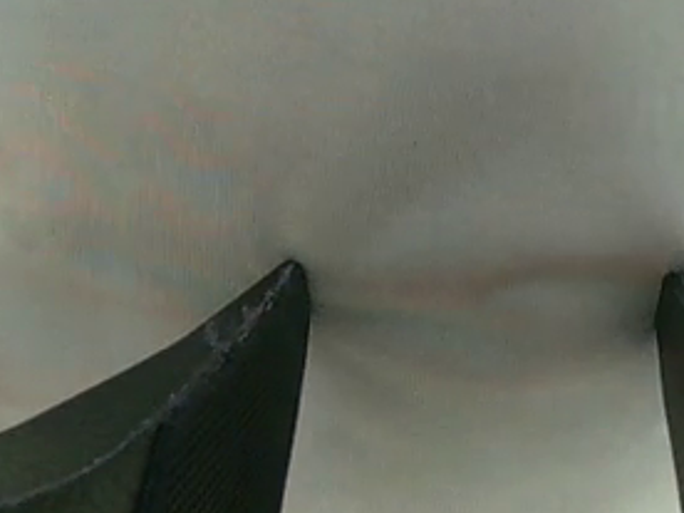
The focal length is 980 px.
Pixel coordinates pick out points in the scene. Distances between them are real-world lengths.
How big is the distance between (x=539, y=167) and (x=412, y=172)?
0.018m

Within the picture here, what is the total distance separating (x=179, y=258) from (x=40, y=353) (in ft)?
0.085

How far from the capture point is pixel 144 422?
94mm

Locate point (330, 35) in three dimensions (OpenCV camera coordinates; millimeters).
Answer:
(-1, -31, 138)

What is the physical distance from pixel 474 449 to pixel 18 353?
7.1 cm

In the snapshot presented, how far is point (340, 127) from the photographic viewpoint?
0.141 metres

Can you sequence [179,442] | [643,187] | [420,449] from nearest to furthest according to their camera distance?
[179,442], [643,187], [420,449]

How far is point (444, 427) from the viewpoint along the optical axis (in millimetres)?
157

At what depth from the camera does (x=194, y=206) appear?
147 mm

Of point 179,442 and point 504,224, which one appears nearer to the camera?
point 179,442

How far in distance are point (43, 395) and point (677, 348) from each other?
95 millimetres

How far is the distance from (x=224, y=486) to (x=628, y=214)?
0.068 m

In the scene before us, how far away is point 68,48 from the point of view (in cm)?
14.5

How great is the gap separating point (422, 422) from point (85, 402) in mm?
67

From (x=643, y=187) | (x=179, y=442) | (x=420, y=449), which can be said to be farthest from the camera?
(x=420, y=449)

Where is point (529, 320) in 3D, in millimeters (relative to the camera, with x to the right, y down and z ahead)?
(28, 10, 147)

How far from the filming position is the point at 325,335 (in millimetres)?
153

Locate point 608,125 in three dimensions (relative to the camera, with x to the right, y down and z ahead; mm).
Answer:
(38, -19, 135)

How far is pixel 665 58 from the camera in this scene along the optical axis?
0.437 ft

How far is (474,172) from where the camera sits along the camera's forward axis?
0.454ft

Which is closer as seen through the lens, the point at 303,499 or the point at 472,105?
the point at 472,105

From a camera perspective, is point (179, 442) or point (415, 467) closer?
point (179, 442)

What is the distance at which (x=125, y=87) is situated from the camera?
0.145 metres
